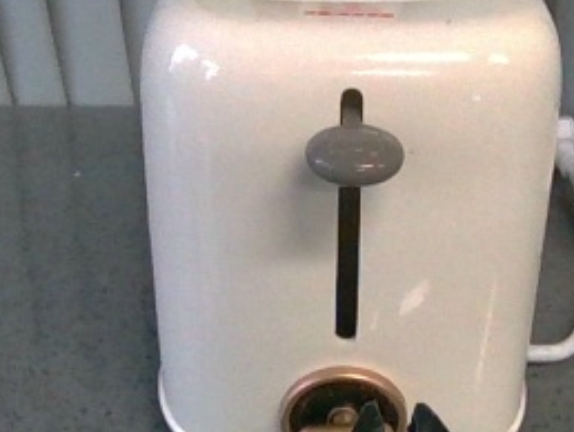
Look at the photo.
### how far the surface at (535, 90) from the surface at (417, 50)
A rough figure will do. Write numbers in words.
four centimetres

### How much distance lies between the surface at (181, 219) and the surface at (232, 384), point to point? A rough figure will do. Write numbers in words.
six centimetres

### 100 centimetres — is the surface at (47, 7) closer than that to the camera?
yes

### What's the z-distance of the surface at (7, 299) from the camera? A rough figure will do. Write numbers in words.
forty-one centimetres

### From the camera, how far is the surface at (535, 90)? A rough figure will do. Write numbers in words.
twenty-four centimetres

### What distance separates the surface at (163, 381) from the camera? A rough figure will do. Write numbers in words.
thirty-one centimetres

